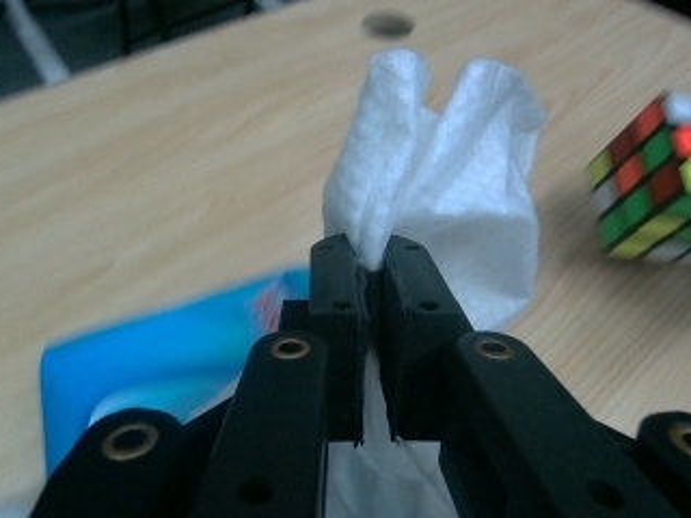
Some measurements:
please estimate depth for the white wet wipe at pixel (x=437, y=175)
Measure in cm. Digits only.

12.5

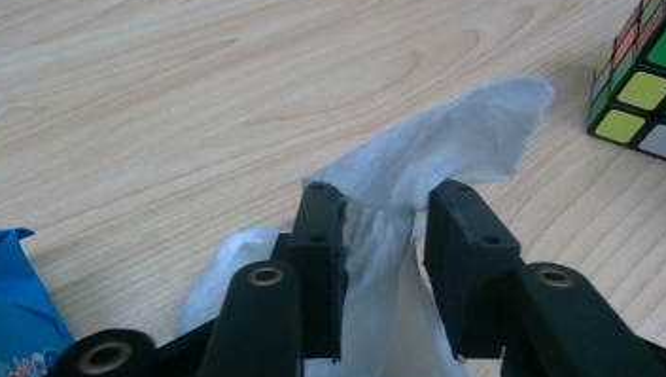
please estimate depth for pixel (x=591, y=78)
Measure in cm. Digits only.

20.6

